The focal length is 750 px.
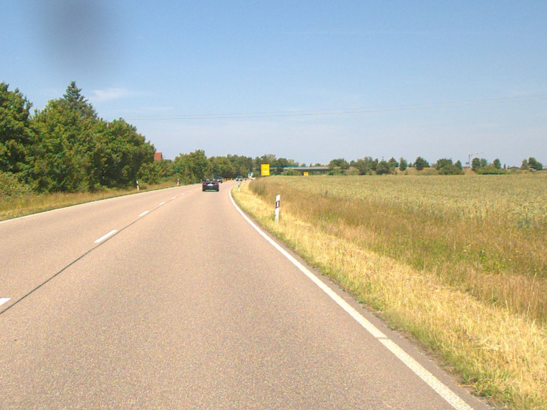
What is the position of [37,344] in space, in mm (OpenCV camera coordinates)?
(-2143, 1212, 6725)

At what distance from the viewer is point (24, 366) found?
19.6ft

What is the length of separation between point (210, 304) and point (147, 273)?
9.73ft

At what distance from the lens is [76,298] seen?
9232mm

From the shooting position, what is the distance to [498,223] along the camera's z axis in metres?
19.9

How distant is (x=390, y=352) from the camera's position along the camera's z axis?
6802 mm

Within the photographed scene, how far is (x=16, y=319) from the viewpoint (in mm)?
7766

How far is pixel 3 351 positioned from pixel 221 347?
1.91 metres

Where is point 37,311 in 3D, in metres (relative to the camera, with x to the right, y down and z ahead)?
(-2.67, 1.16, 8.35)

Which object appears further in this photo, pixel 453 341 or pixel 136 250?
pixel 136 250

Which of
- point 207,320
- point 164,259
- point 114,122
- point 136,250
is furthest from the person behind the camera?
point 114,122

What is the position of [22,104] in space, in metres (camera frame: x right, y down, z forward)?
(-15.67, -5.95, 45.53)

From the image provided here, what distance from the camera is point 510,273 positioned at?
11.0 m

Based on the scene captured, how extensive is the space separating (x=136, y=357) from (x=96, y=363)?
38cm

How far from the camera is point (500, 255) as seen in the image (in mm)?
12404

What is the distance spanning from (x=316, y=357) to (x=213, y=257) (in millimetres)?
7783

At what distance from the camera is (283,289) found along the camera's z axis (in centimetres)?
1042

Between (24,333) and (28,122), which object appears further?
(28,122)

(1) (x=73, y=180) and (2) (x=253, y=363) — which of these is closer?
(2) (x=253, y=363)

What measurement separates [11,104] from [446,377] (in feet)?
144

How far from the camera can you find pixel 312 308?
9.01 m

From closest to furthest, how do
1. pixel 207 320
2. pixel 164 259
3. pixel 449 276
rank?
pixel 207 320, pixel 449 276, pixel 164 259

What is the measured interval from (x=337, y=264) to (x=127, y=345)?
21.2 ft
